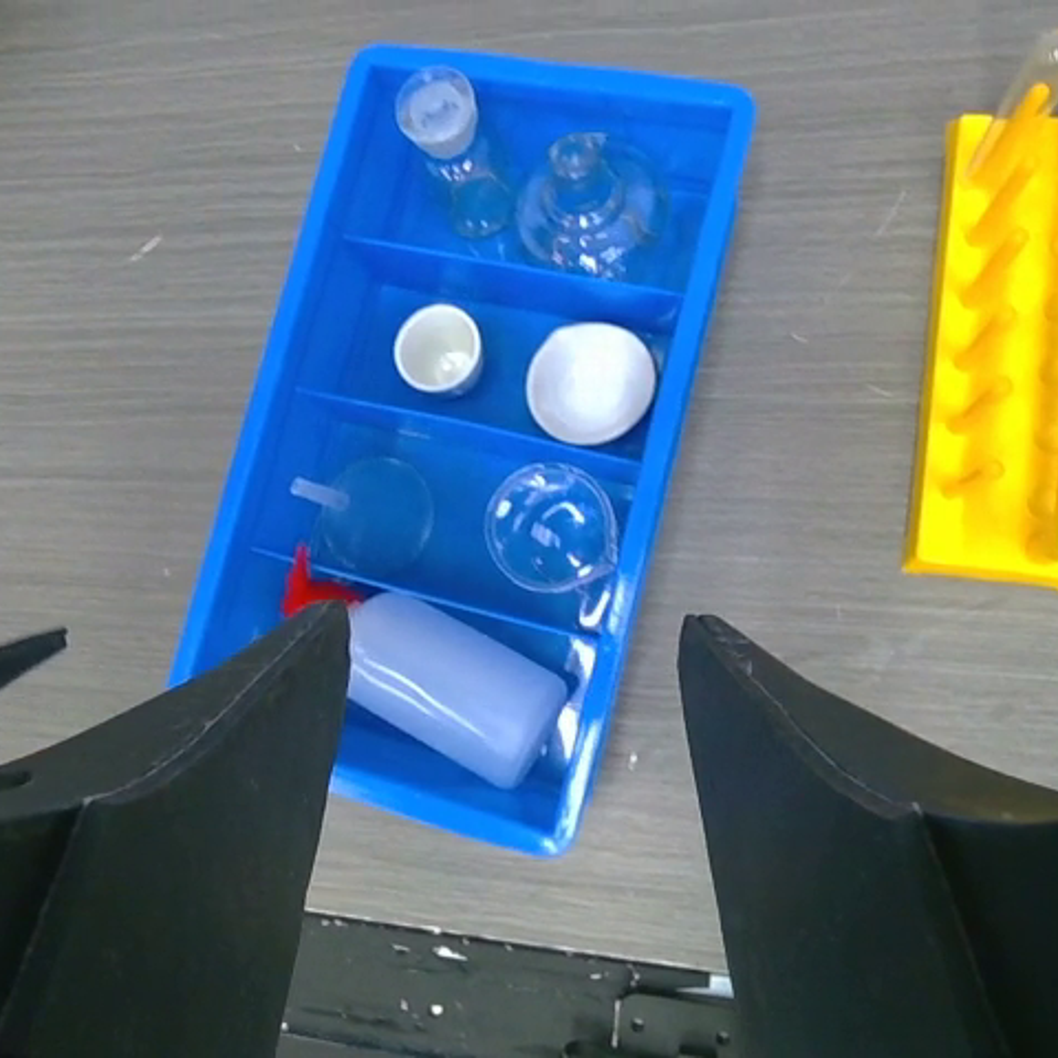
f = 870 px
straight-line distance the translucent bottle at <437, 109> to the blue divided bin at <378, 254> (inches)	3
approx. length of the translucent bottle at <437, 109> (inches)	4
